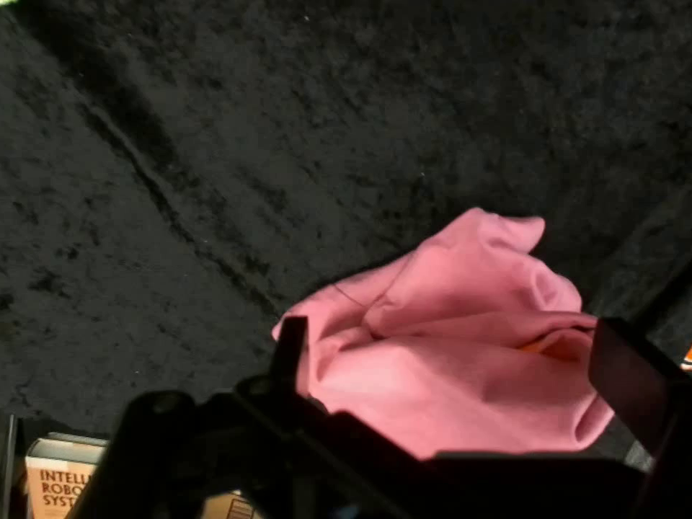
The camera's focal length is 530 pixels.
the crumpled pink cloth at (x=459, y=368)–pixel (x=335, y=40) distance - 17 cm.
estimated depth of the crumpled pink cloth at (x=459, y=368) - 22 cm.
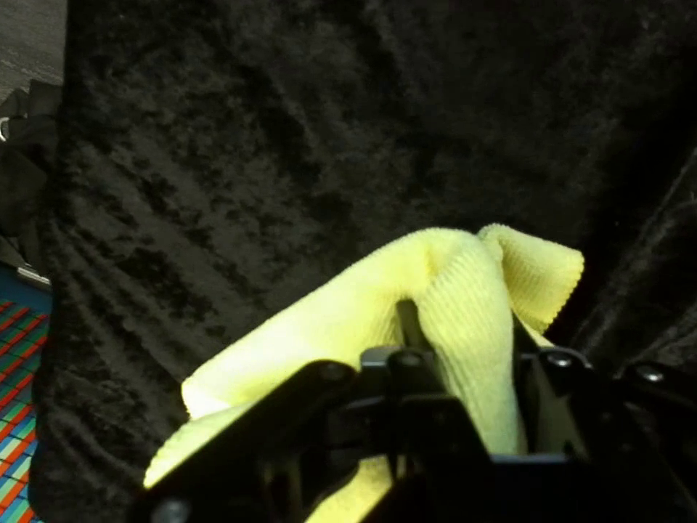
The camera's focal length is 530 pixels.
the pale yellow-green cloth at (x=319, y=330)–pixel (x=12, y=168) distance - 124 cm.
estimated depth of the pale yellow-green cloth at (x=319, y=330) - 16 cm.
